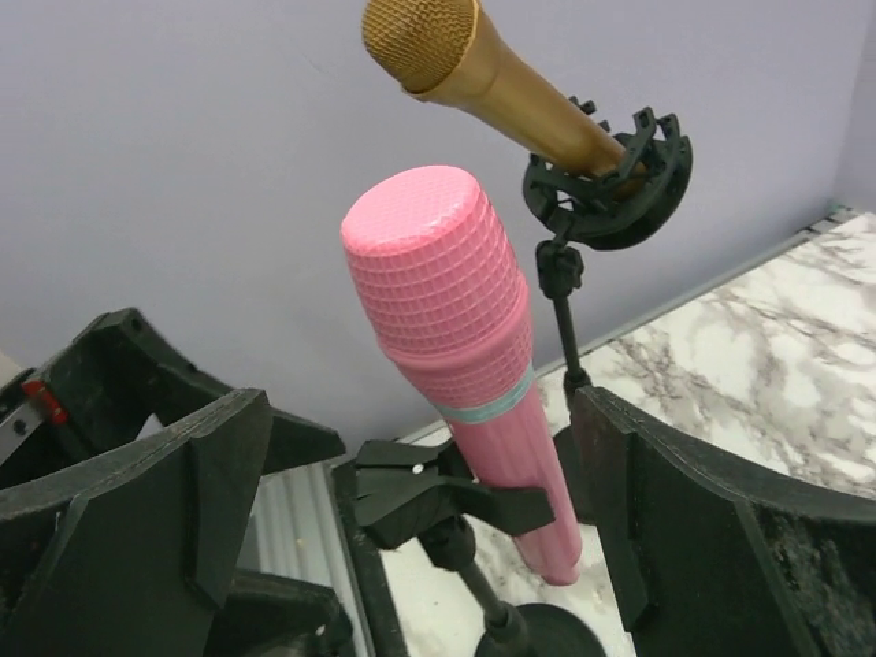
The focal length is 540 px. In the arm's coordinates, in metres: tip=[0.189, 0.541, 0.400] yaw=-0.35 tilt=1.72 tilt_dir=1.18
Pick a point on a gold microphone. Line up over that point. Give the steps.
Gold microphone: pixel (442, 48)
Going straight down, the gripper lands at: (419, 402)
Offset right in the picture: about 0.023 m
Offset up in the picture: about 0.139 m
Picture right, in the arm's axes = (cos(yaw), sin(yaw)) = (cos(-0.35), sin(-0.35)) = (0.939, -0.343)
Picture up, in the arm's axes = (-sin(yaw), cos(yaw)) = (0.343, 0.939)
Move = offset right * picture right + offset up * picture up = 0.023 * (0.939, -0.343) + 0.139 * (0.343, 0.939) = (0.069, 0.123) m
Target = tip + move = (0.189, 0.541) + (0.069, 0.123) = (0.258, 0.664) m
Length of the move = sqrt(0.069^2 + 0.123^2) = 0.141 m
Lined up before the move (within 0.02 m)? 0.141 >= 0.02, so no
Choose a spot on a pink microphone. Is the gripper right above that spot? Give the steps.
Pink microphone: pixel (442, 288)
Going straight down, the gripper lands at: (419, 402)
Offset right in the picture: about 0.016 m
Offset up in the picture: about 0.002 m
Picture right, in the arm's axes = (cos(yaw), sin(yaw)) = (cos(-0.35), sin(-0.35)) = (0.939, -0.343)
Picture up, in the arm's axes = (-sin(yaw), cos(yaw)) = (0.343, 0.939)
Move = offset right * picture right + offset up * picture up = 0.016 * (0.939, -0.343) + 0.002 * (0.343, 0.939) = (0.016, -0.004) m
Target = tip + move = (0.189, 0.541) + (0.016, -0.004) = (0.205, 0.537) m
Length of the move = sqrt(0.016^2 + (-0.004)^2) = 0.016 m
Lined up (within 0.02 m)? 0.016 < 0.02, so yes
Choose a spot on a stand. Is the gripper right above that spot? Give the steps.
Stand: pixel (418, 492)
Going straight down, the gripper lands at: (419, 402)
Offset right in the picture: about -0.023 m
Offset up in the picture: about 0.015 m, ignoring height (the point only appears below the landing spot because of the viewpoint)
Picture right, in the arm's axes = (cos(yaw), sin(yaw)) = (cos(-0.35), sin(-0.35)) = (0.939, -0.343)
Picture up, in the arm's axes = (-sin(yaw), cos(yaw)) = (0.343, 0.939)
Move = offset right * picture right + offset up * picture up = -0.023 * (0.939, -0.343) + 0.015 * (0.343, 0.939) = (-0.016, 0.022) m
Target = tip + move = (0.189, 0.541) + (-0.016, 0.022) = (0.173, 0.563) m
Length of the move = sqrt((-0.016)^2 + 0.022^2) = 0.027 m
Lined up (within 0.02 m)? 0.027 >= 0.02, so no
